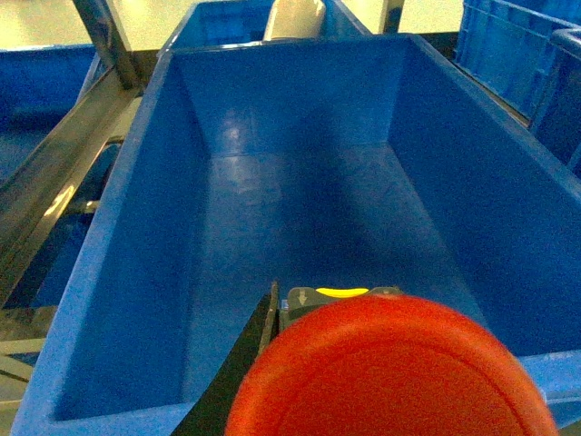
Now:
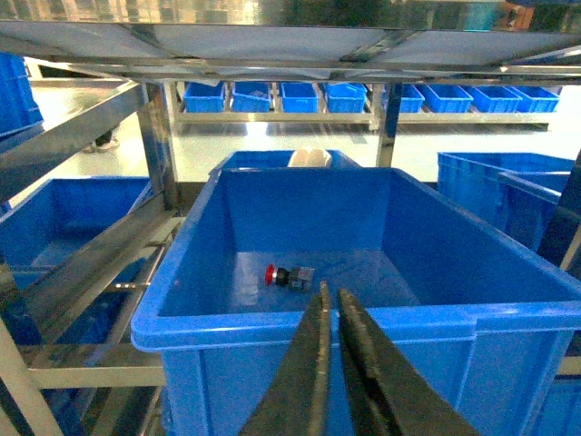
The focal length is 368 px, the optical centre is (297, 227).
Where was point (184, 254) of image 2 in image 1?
[108, 249]
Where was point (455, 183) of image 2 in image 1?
[483, 35]
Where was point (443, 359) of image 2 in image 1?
hidden
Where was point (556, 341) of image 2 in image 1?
out of view
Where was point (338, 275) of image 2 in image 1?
[335, 184]
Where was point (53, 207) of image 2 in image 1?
out of view
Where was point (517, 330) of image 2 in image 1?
out of view
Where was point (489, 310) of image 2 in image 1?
[566, 366]
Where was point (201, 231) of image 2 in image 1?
[142, 179]
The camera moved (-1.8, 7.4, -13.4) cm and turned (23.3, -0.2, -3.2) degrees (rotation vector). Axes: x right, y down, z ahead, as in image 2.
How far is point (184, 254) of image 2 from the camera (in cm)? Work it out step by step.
In image 1: (108, 249)
Lens distortion: small
With the camera's turn undone = (108, 249) rotated by (-23.3, 0.2, 3.2) degrees = (83, 399)
Disparity in y = 399 − 254 = 145 px
Pixels from centre = 399 − 227 = 172 px
Depth = (focal length × move down − pixels from centre × move ahead) ÷ disparity = (368 × 7.4 − 172 × (-13.4)) ÷ 145 = (2723.2 − (-2304.8)) ÷ 145 = 5028 ÷ 145 = 34.7 cm
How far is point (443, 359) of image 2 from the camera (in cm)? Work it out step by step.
In image 1: hidden, so can't triangulate
Depth by eye ≈ 27.5 cm
